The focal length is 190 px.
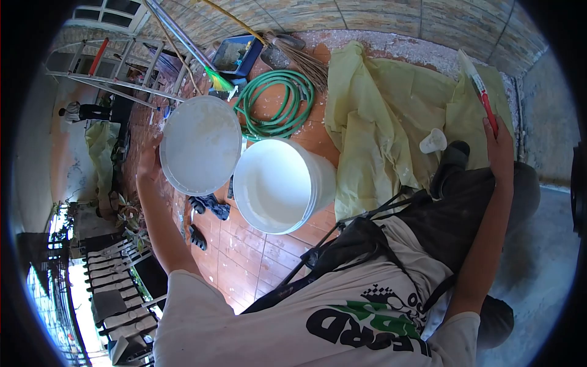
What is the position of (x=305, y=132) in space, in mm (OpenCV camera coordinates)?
(27, -289, 923)

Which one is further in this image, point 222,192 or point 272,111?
point 222,192

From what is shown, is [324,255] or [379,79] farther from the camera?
[379,79]

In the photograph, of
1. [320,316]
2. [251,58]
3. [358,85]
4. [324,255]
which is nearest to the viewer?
[320,316]

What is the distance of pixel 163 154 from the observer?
0.38m

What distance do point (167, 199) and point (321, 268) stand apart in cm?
170.9

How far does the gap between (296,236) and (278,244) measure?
135mm

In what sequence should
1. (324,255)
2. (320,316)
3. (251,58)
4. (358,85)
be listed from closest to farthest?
(320,316) < (324,255) < (358,85) < (251,58)

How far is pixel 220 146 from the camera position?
21.86 inches

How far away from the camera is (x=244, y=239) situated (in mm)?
1140

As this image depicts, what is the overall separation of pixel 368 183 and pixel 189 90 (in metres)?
1.65

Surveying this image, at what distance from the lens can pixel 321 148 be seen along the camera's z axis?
0.90m

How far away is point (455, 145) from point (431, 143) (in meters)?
0.20

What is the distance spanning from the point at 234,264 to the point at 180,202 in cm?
69.7

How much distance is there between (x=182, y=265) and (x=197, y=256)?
1.42 m

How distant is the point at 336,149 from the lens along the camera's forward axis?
2.790ft

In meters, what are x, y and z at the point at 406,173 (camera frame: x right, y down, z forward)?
(0.438, -0.067, 0.676)

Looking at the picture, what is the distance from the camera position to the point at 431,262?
28.3 cm

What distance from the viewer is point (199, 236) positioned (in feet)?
4.33

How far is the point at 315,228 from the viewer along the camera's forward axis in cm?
91.6

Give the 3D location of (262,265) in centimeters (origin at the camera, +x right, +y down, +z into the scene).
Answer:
(-22.7, 46.4, 107.4)

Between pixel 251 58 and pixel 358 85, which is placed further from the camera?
pixel 251 58

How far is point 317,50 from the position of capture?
85.4 centimetres
